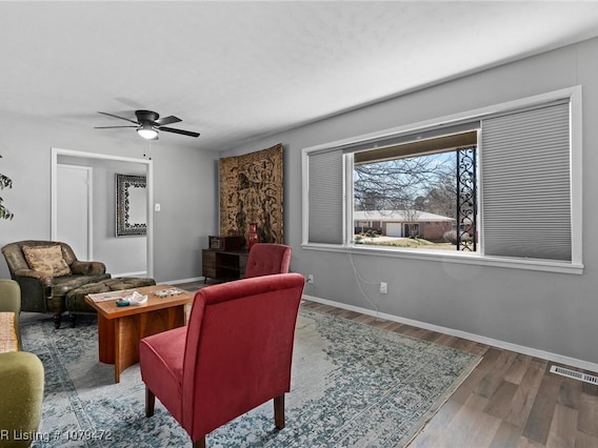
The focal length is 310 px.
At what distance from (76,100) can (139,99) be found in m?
0.70

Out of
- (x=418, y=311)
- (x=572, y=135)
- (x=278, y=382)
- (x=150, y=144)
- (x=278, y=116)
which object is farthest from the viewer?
(x=150, y=144)

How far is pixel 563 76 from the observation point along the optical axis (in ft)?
8.20

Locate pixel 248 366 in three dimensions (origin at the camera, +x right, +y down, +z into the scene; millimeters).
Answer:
(-232, 655, 1422)

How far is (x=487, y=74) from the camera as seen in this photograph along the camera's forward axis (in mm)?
2851

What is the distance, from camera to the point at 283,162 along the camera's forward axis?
4674mm

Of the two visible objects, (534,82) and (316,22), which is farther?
(534,82)

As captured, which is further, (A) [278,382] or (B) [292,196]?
(B) [292,196]

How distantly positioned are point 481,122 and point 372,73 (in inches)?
42.9

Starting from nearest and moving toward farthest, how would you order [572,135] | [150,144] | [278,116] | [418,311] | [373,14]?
[373,14]
[572,135]
[418,311]
[278,116]
[150,144]

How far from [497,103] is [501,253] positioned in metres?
1.31

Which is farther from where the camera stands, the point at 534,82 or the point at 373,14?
the point at 534,82

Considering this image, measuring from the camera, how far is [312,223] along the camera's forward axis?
14.3 feet

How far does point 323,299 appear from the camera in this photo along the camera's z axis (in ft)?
13.8

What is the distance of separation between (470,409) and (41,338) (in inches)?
139

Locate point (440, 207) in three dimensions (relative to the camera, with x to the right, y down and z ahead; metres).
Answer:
(1.47, -0.17, 3.32)

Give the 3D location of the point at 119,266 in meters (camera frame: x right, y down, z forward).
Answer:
(-3.48, 0.83, 5.88)

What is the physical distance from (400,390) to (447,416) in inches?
12.7

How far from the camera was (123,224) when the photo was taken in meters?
5.89

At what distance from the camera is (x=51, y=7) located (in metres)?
1.87

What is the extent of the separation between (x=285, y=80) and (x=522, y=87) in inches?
79.7

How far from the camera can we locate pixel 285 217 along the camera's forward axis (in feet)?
15.3

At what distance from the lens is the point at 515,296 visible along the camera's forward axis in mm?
2729
